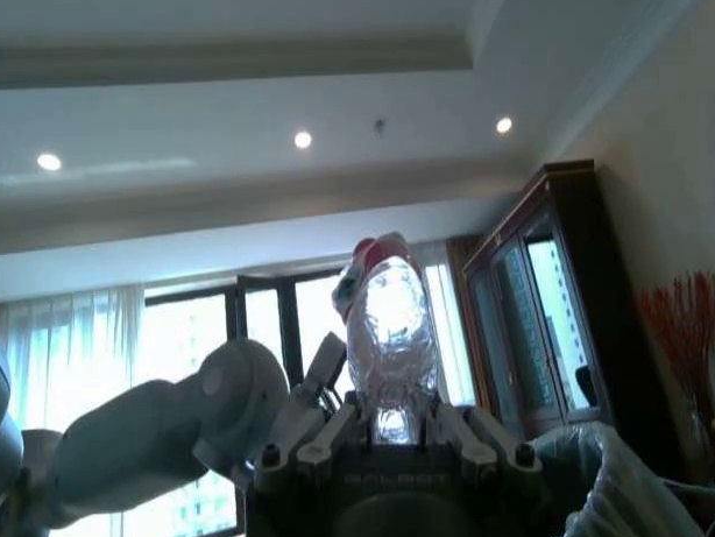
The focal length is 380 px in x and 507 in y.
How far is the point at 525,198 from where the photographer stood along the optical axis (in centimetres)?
287.1

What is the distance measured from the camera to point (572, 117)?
9.556ft

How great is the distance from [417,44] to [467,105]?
565mm

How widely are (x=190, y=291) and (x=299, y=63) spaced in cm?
227.9

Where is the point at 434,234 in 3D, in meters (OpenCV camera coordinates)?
(0.813, -0.264, 3.947)

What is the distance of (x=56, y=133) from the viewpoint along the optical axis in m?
2.151

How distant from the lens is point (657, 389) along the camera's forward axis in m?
2.335

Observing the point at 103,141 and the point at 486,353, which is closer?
the point at 103,141

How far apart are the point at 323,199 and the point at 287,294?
3.891 ft

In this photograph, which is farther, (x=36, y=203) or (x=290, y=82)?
(x=36, y=203)

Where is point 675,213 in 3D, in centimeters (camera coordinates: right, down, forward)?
(187.7, -24.1, 217.6)

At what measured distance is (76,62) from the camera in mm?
1938

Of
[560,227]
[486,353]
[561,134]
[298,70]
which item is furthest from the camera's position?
[486,353]

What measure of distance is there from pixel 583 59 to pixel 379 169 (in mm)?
1557

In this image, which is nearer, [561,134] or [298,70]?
[298,70]

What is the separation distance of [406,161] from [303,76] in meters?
1.218

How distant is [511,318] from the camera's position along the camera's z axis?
3273mm

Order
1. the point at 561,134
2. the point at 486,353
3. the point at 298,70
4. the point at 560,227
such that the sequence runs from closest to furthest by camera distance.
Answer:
the point at 298,70
the point at 560,227
the point at 561,134
the point at 486,353

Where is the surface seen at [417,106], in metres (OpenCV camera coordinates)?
(0.415, -0.834, 2.607)

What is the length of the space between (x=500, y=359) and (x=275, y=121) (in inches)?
99.21

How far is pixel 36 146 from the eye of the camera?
220.7 centimetres

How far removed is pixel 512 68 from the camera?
2482mm

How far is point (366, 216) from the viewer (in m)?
3.226
